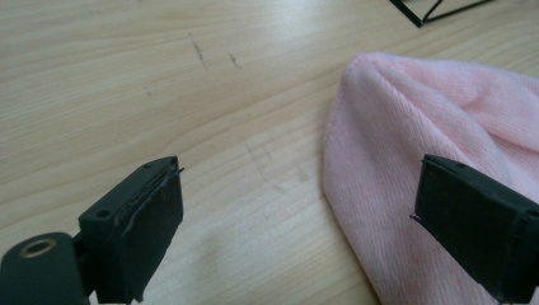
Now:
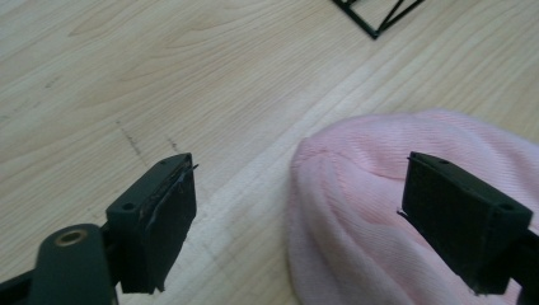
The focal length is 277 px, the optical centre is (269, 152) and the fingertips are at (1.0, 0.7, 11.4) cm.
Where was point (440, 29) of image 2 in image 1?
[477, 32]
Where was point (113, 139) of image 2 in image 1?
[182, 44]
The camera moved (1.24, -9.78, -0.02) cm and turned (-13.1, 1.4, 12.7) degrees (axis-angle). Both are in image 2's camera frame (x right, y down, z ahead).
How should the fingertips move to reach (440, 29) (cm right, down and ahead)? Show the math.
Same point in image 1: (477, 32)
Lens distortion: small
Corrected for the turn = (477, 32) rotated by (13.1, -1.4, -12.7) degrees = (456, -101)
Disparity in y = -101 - 29 = -130 px
Pixels from centre = -101 - 152 = -253 px
Depth = (focal length · move down - pixels from centre · move ahead) / disparity = (277 · (-9.78) - (-253) · (-0.02)) / (-130) = (-2709.06 - 5.06) / (-130) = -2714.12 / (-130) = 20.9 cm
Right of the camera ≈ 13.0 cm
Down from the camera ≈ -9.4 cm
Offset = (right, down, depth) - fingertips = (13.0, -9.4, 20.9) - (1.0, 0.7, 11.4) = (12.0, -10.1, 9.5) cm
Would the fingertips close on that exact spot? no
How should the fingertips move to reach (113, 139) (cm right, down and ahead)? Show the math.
Same point in image 1: (182, 44)
Lens distortion: small
Corrected for the turn = (182, 44) rotated by (13.1, -1.4, -12.7) degrees = (132, -12)
Disparity in y = -12 - 139 = -151 px
Pixels from centre = -12 - 152 = -164 px
Depth = (focal length · move down - pixels from centre · move ahead) / disparity = (277 · (-9.78) - (-164) · (-0.02)) / (-151) = (-2709.06 - 3.28) / (-151) = -2712.34 / (-151) = 18.0 cm
Right of the camera = (x - centre x) · depth / focal length = (113 - 269) · 18.0 / 277 = -10.1 cm
Down from the camera = (y - centre y) · depth / focal length = (139 - 152) · 18.0 / 277 = -0.8 cm
Offset = (right, down, depth) - fingertips = (-10.1, -0.8, 18.0) - (1.0, 0.7, 11.4) = (-11.1, -1.5, 6.6) cm
Would the fingertips close on that exact spot? no
